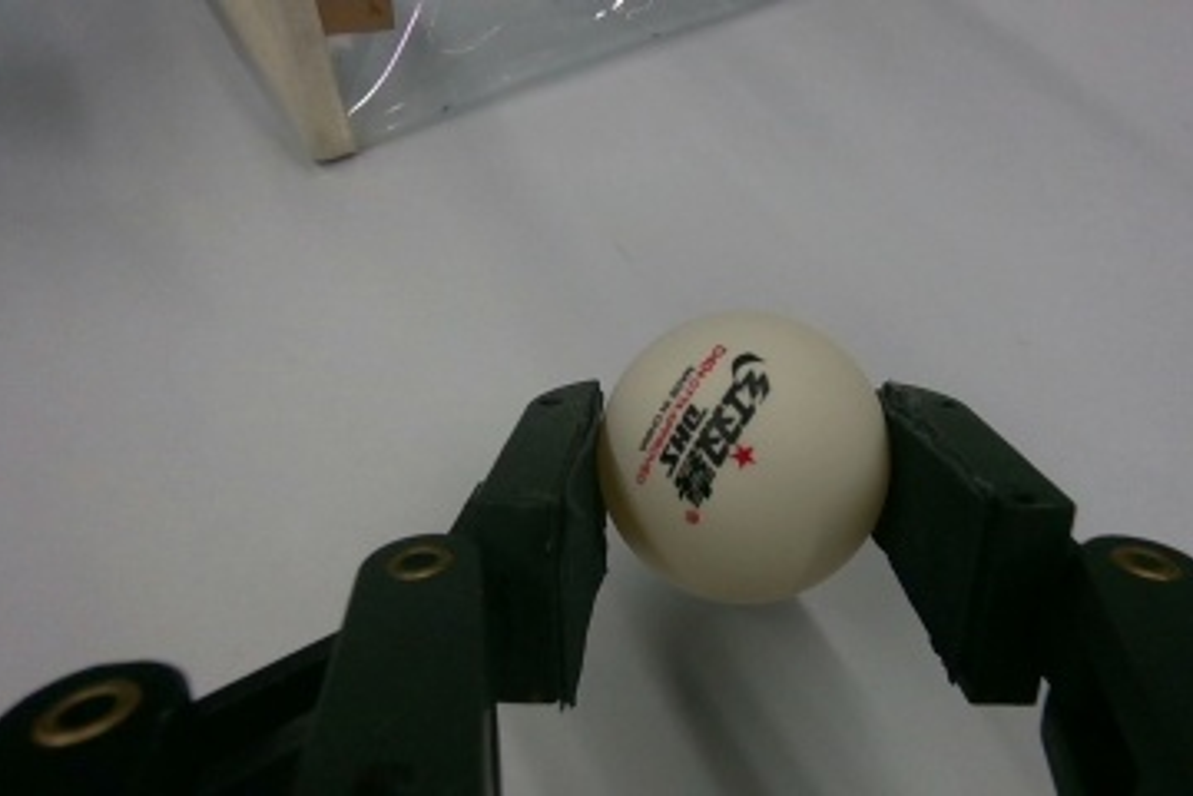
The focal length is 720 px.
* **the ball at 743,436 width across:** 1.2 inches
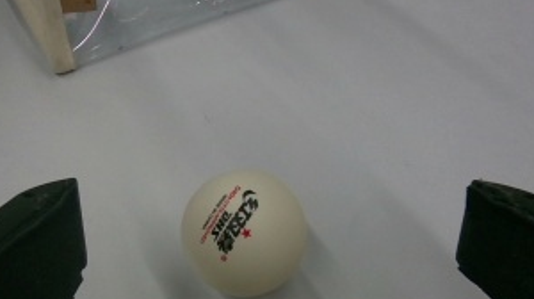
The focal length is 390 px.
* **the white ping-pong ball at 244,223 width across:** 1.4 inches
